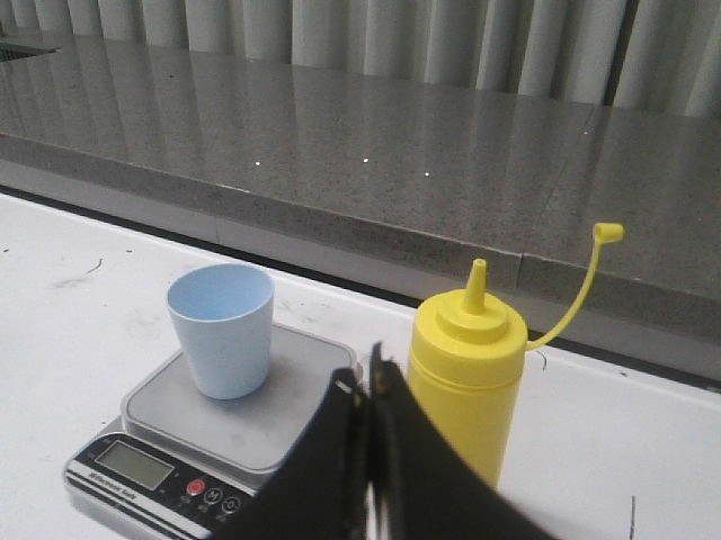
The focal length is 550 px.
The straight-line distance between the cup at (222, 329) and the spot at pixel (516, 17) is 0.909m.
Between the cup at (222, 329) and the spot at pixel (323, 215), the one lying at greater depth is the spot at pixel (323, 215).
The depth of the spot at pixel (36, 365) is 0.504m.
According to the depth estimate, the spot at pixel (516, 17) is 1.035m from the camera.
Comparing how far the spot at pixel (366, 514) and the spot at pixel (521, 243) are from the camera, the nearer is the spot at pixel (366, 514).
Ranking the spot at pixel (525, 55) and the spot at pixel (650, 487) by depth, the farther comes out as the spot at pixel (525, 55).
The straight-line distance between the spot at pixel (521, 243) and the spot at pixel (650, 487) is 0.227m.
